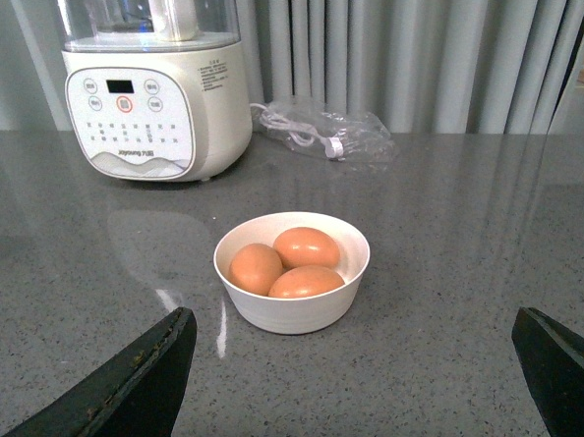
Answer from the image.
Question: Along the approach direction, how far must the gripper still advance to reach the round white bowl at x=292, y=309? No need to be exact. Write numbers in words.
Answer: Thirteen centimetres

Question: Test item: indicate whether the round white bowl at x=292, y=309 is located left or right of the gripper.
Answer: Left

